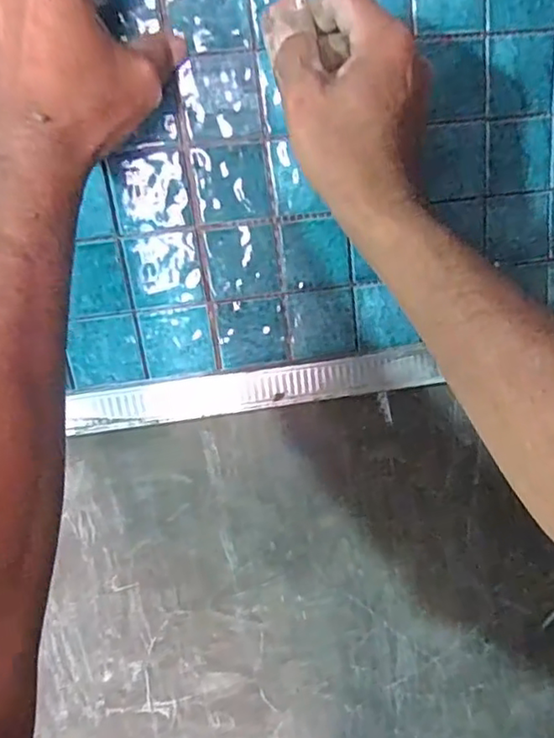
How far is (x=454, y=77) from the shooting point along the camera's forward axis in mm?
418

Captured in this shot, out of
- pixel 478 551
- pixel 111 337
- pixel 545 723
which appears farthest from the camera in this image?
pixel 545 723

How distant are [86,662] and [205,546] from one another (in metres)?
0.145

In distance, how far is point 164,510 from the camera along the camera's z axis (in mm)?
490

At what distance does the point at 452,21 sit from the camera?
40.8cm

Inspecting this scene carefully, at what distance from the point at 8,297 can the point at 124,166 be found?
17.8cm

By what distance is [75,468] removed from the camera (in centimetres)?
47.1

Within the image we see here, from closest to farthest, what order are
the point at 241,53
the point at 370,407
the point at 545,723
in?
1. the point at 241,53
2. the point at 370,407
3. the point at 545,723

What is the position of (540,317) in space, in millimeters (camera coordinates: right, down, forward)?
(127, -24, 291)

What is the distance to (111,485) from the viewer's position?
0.477 m

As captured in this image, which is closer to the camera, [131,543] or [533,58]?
[533,58]

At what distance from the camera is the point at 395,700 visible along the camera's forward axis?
1.902ft

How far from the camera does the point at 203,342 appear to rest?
0.451 meters

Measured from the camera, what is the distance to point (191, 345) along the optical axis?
45.0cm

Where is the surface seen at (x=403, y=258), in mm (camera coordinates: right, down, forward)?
(66, -56, 320)

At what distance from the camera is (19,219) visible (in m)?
0.283

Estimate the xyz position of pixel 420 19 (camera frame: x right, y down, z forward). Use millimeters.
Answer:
(94, -223, 405)

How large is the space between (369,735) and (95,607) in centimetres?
30.1

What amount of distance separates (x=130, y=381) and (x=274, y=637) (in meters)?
0.264

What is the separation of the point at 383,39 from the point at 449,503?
35.6 cm

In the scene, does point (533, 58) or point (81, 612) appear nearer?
point (533, 58)

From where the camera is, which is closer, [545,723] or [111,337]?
[111,337]

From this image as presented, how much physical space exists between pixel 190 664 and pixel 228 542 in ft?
0.407
